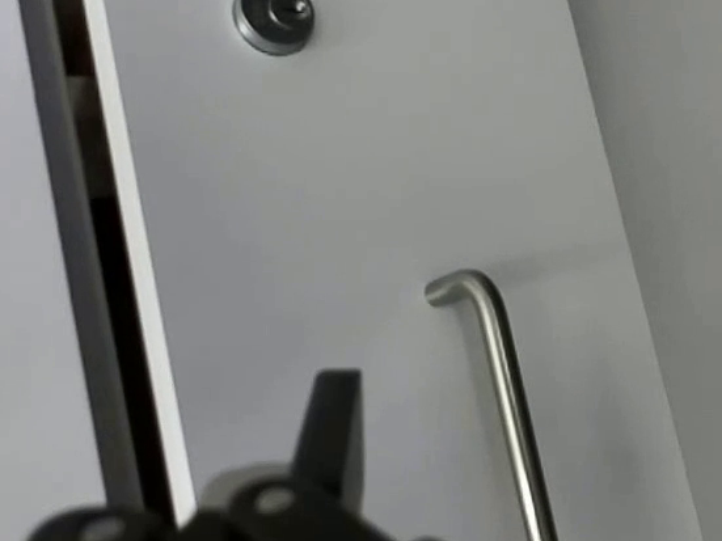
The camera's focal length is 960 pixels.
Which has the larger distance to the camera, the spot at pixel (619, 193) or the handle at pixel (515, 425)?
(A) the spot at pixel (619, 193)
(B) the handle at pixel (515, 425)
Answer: (A)
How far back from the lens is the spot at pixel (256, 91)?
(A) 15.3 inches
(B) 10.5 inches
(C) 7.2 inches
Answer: (B)
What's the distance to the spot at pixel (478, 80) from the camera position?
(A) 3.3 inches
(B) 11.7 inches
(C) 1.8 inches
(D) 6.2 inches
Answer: (B)
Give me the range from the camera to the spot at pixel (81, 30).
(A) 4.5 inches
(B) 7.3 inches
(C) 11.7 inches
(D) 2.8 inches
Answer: (C)
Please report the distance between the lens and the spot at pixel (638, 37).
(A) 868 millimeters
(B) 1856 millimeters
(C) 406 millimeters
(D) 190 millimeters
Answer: (C)
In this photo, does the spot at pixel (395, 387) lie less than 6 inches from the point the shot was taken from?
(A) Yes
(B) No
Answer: (B)
